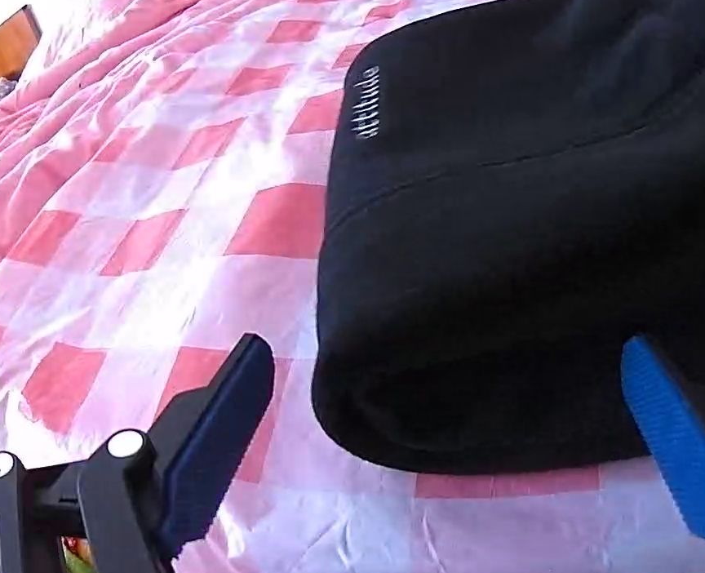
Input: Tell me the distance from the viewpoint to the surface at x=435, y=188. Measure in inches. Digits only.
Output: 5.3
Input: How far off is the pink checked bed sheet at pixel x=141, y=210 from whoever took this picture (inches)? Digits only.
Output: 13.2
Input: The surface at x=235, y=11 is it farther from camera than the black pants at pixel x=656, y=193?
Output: Yep.
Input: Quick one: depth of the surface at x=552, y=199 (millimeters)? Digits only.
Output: 113
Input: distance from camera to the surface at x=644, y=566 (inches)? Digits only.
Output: 4.4
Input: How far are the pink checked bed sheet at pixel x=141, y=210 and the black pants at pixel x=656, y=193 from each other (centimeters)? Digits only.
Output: 32.4
